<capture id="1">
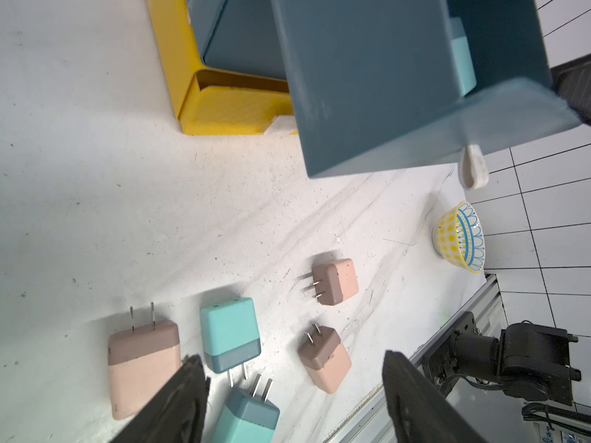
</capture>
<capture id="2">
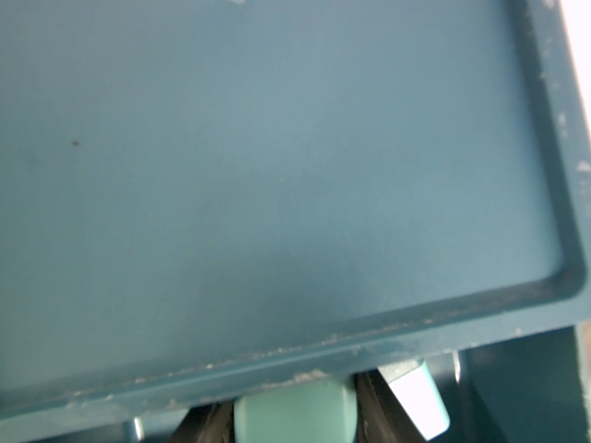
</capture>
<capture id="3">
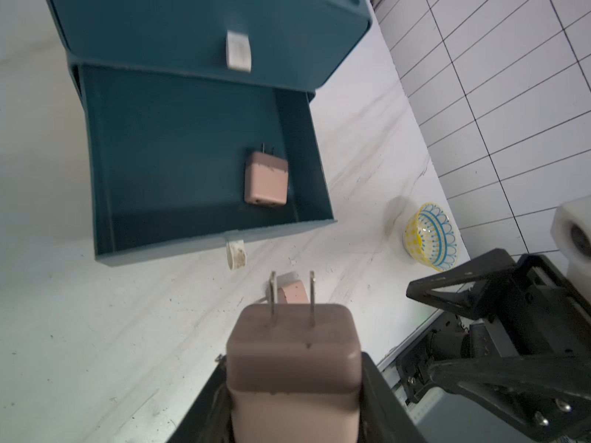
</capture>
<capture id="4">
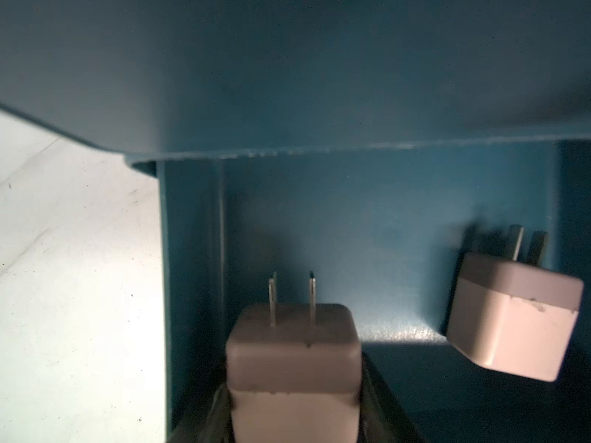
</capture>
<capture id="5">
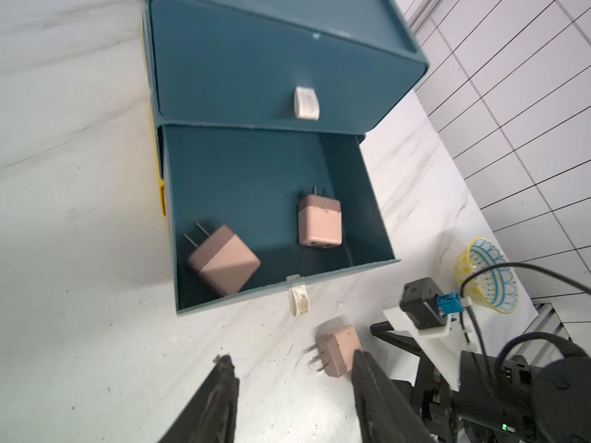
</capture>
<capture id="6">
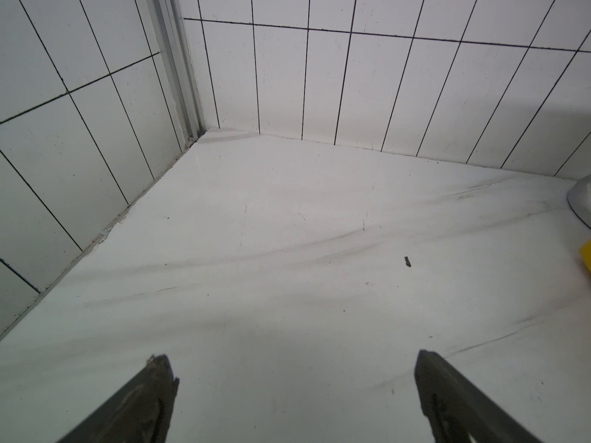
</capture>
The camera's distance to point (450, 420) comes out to 77 mm.
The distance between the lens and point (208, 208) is 276 mm.
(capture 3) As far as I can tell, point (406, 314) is 458 mm from the camera.
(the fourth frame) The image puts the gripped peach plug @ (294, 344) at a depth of 74 mm.
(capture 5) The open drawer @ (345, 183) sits 278 mm from the camera.
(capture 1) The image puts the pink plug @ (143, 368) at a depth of 165 mm.
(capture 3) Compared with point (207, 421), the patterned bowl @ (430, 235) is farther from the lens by 432 mm.
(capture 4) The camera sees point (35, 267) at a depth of 181 mm.
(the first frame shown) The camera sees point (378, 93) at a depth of 89 mm.
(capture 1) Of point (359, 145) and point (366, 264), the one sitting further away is point (366, 264).
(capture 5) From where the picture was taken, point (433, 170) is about 565 mm away.
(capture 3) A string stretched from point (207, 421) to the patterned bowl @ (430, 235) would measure 518 mm.
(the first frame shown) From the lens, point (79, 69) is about 182 mm away.
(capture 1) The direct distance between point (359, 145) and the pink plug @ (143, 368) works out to 188 mm.
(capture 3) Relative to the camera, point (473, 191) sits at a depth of 618 mm.
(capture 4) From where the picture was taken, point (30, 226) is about 181 mm away.
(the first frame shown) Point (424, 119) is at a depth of 81 mm.
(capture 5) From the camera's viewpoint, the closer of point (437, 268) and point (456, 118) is point (437, 268).
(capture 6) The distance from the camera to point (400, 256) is 247 mm.
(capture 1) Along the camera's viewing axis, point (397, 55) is 82 mm out.
